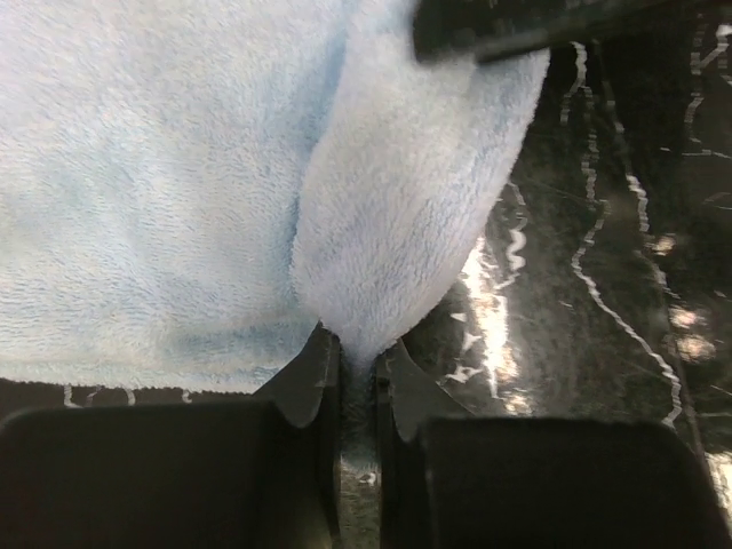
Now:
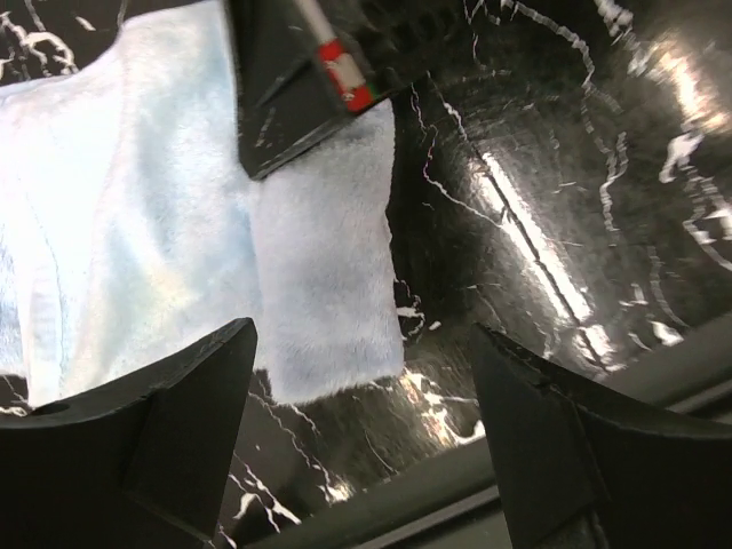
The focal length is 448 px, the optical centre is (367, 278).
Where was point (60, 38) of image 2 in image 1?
out of view
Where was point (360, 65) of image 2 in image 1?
moved
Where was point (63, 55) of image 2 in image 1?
out of view
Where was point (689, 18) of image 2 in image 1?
out of view
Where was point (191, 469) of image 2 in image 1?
on the gripper
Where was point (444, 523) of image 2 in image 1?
out of view
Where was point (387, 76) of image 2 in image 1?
moved
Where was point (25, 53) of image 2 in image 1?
out of view
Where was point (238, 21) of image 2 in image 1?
moved
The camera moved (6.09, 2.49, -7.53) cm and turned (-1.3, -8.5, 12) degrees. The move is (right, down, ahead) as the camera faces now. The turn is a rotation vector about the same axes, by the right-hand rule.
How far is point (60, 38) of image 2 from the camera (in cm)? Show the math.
In image 1: out of view, so can't triangulate
Depth ≈ 23.0 cm
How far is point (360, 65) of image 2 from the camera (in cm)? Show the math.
In image 1: it moved, so can't triangulate
Depth ≈ 12.2 cm
